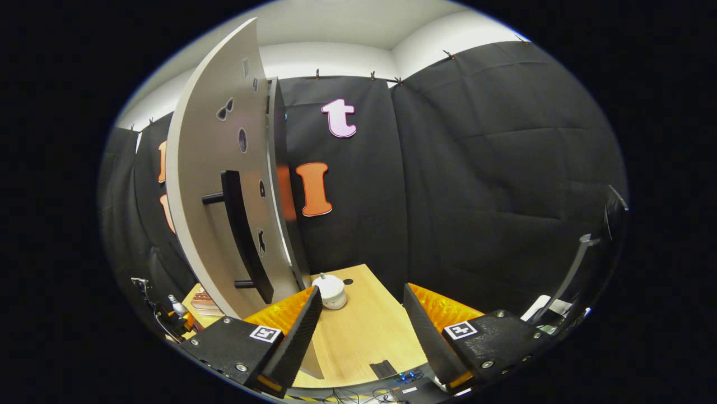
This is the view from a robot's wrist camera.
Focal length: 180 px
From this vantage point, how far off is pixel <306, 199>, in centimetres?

The estimated depth of pixel <306, 199> from the camera is 27.1 cm.

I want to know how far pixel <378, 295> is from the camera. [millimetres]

The distance between the lens and pixel <378, 295> is 217 mm.

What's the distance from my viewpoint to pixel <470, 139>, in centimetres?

The distance from the camera to pixel <470, 139> is 19.9 cm.

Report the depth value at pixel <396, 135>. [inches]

Pixel <396, 135> lies at roughly 11.9 in from the camera.

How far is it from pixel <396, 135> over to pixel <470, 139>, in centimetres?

Pixel <396, 135> and pixel <470, 139> are 14.2 cm apart.

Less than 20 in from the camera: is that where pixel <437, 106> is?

yes

